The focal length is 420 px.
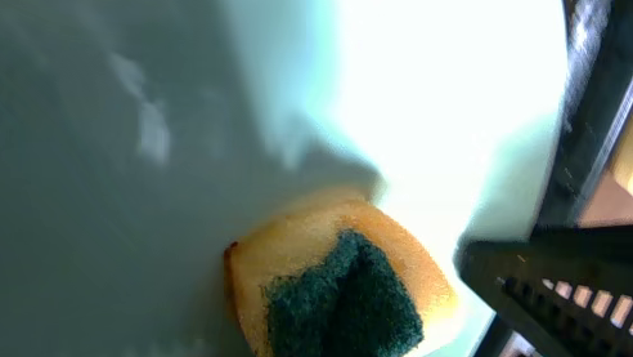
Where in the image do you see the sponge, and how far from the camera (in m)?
(337, 289), 0.072 m

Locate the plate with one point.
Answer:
[88, 161]

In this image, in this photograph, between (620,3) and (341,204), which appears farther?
(620,3)

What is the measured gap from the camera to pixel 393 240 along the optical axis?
82 millimetres

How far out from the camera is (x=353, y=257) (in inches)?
2.97

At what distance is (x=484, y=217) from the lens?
140 millimetres

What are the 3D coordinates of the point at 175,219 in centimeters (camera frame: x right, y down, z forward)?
(-2.1, 0.6, 6.3)

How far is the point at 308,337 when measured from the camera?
0.067 m

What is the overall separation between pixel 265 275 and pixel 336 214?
0.021 m

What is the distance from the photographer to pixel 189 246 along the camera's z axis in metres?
0.067

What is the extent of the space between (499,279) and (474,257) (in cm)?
1.1

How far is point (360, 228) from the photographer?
0.082 meters

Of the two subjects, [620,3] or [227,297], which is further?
[620,3]

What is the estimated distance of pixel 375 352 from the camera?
69 mm

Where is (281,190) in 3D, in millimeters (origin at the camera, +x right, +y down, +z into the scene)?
(-7, 2, 78)

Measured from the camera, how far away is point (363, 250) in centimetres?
7.6

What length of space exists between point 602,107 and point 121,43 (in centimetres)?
20.9

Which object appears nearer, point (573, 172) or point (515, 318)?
point (515, 318)
